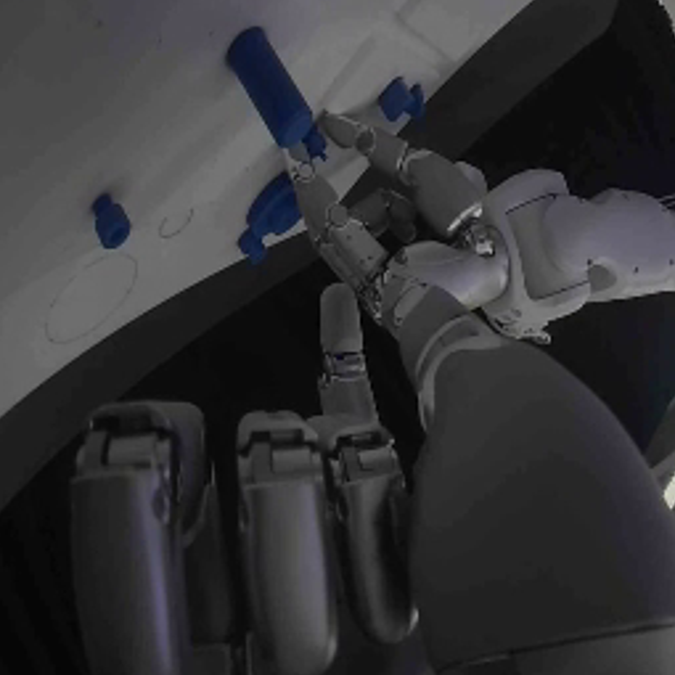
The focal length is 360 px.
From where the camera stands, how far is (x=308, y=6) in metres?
0.125

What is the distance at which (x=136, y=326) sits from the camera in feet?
0.918

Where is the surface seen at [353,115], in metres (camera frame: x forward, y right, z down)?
(0.257, 0.007, -0.136)

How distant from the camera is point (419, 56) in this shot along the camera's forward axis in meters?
0.236

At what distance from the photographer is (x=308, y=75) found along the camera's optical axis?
0.186m

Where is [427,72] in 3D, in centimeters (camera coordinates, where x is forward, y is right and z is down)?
(26.7, 6.7, -18.2)

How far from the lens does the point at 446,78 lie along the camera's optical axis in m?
0.309

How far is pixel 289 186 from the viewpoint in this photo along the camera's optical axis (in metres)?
0.264

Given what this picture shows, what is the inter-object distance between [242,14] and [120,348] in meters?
0.243

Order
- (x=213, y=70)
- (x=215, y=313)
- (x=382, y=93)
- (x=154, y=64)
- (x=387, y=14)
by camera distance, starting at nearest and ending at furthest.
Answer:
1. (x=154, y=64)
2. (x=213, y=70)
3. (x=387, y=14)
4. (x=382, y=93)
5. (x=215, y=313)

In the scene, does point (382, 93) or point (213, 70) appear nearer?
point (213, 70)

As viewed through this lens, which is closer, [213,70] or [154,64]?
[154,64]

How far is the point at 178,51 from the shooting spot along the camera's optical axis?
10.4cm

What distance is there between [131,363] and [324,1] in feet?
0.992

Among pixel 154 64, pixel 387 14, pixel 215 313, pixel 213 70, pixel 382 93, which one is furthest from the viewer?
pixel 215 313

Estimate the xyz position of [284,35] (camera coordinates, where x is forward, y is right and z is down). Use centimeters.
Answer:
(13.1, -2.7, -10.0)

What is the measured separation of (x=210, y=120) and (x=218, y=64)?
0.092ft

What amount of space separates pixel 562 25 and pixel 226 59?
1.565 ft

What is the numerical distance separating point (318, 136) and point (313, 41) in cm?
7.9

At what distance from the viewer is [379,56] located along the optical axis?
0.688 feet

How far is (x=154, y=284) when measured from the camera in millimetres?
246

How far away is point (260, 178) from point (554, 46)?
49.8 centimetres
